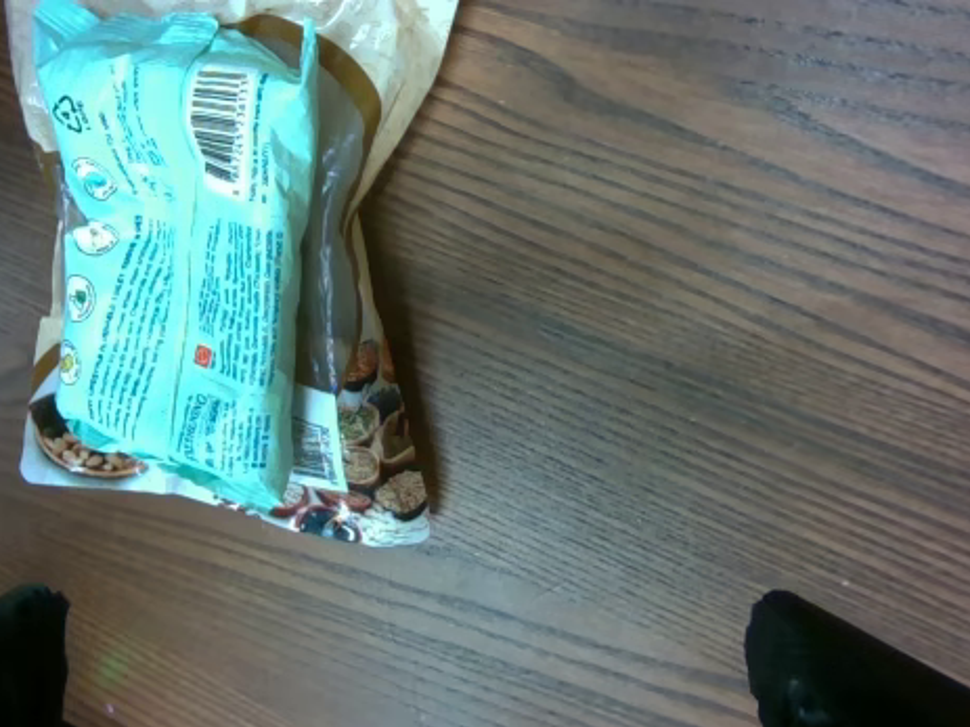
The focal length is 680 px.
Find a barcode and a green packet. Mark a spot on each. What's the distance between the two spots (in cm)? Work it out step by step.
Barcode: pixel (223, 86), depth ≈ 15.0 cm
Green packet: pixel (185, 112), depth ≈ 15.4 cm
Gap in the image plane ≈ 1.1 cm
Depth gap = 15.4 − 15.0 = 0.4 cm
Straight-line distance = √(gap in the image plane² + depth gap²) = √(1.1² + 0.4²) = 1.2 cm
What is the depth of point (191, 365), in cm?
17.9
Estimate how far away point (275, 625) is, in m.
0.278
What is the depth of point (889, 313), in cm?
17.2
